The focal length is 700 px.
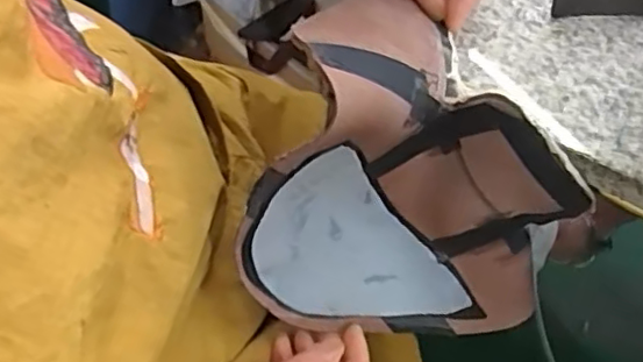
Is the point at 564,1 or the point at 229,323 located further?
the point at 229,323

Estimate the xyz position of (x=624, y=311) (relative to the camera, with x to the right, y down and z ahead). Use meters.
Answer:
(0.490, 0.211, 1.087)

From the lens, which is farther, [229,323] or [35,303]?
[229,323]

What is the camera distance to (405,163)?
0.357 metres

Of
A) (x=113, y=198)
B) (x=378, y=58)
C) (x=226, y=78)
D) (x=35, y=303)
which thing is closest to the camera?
(x=35, y=303)

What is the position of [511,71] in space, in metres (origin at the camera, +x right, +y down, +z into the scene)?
(0.098, -0.056, 0.352)

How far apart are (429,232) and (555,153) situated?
3.76 inches

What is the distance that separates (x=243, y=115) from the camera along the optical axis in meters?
0.563

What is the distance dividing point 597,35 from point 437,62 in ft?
0.326

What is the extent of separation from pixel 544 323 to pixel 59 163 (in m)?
0.993

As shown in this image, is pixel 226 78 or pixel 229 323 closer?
pixel 229 323

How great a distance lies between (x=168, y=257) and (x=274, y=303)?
0.270 feet

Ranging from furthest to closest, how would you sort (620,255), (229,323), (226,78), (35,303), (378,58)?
(620,255) → (226,78) → (229,323) → (378,58) → (35,303)

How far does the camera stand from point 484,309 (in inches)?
15.33

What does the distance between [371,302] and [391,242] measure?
1.53 inches

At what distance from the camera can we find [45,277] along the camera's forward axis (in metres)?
0.222

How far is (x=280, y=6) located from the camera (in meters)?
1.245

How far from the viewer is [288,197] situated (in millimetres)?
349

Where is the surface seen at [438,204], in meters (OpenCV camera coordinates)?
(0.062, 0.012, 0.364)

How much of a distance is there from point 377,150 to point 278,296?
105 mm

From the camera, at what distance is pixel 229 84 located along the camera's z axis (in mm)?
579

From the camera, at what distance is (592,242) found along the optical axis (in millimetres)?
976

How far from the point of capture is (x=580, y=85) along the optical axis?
34.1cm
